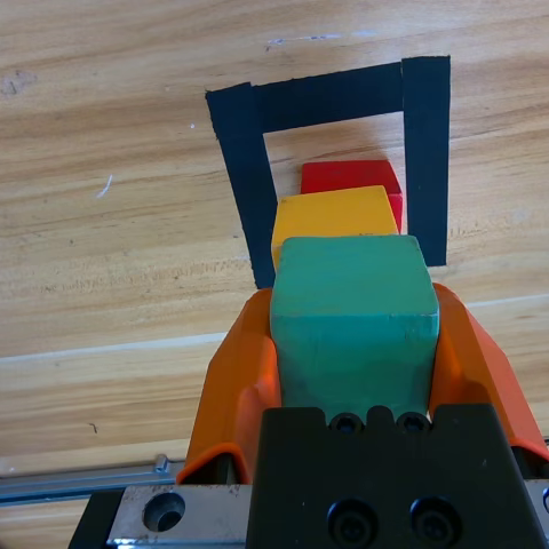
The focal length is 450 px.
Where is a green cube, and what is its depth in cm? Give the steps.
Position in the image: (353, 309)
Opposite edges: (271, 330), (439, 326)
Size in the image = sqrt((439 - 271)^2 + (330 - 326)^2) = 168 px
True size: about 4.1 cm
Distance from the camera = focal length * true size / size in the image = 450 * 4.1 / 168 = 11.0 cm
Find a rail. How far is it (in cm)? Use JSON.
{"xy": [58, 482], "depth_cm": 33.0}
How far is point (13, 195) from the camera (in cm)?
21.3
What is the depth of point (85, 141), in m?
0.200
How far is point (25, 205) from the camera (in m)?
0.216
